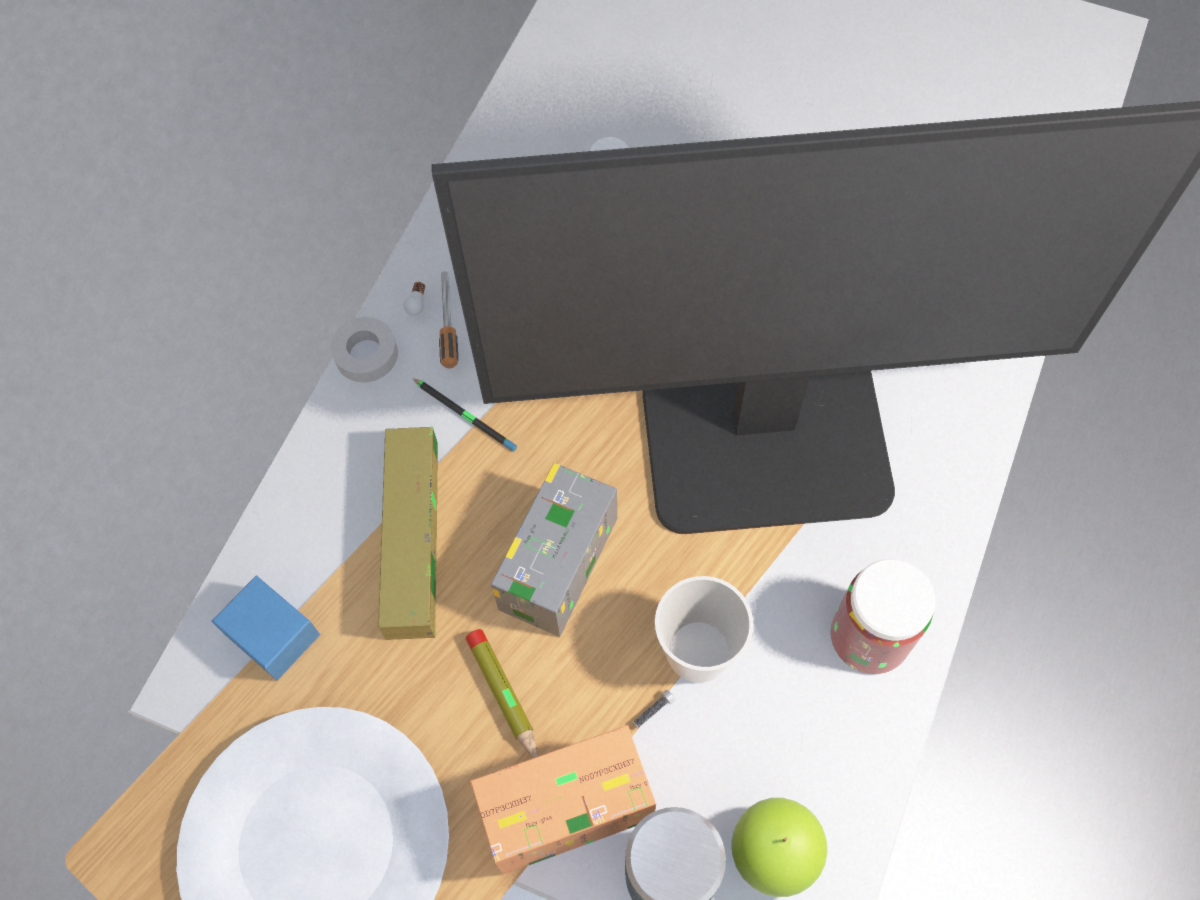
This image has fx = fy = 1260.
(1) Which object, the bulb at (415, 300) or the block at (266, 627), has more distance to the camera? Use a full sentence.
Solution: Of the bulb at (415, 300) and the block at (266, 627), the one sitting further away is the bulb.
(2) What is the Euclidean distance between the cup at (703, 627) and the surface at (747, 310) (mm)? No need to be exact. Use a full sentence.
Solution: The straight-line distance between the cup at (703, 627) and the surface at (747, 310) is 303 millimeters.
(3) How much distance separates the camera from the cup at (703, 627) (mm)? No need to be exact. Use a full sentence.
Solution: Looking through the camera, the cup at (703, 627) is about 1106 millimeters away.
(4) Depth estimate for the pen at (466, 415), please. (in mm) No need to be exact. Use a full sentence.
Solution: The distance between the lens and the pen at (466, 415) is 1194 millimeters.
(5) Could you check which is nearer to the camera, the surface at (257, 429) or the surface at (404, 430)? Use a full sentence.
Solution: Comparing the surface at (257, 429) and the surface at (404, 430), the smaller distance from the camera belongs to the surface at (404, 430).
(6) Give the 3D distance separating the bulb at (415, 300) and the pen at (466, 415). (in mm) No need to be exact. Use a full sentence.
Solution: The distance of the bulb at (415, 300) from the pen at (466, 415) is about 133 millimeters.
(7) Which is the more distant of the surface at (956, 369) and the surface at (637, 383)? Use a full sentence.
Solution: Between the surface at (956, 369) and the surface at (637, 383), the one lying at greater depth is the surface at (956, 369).
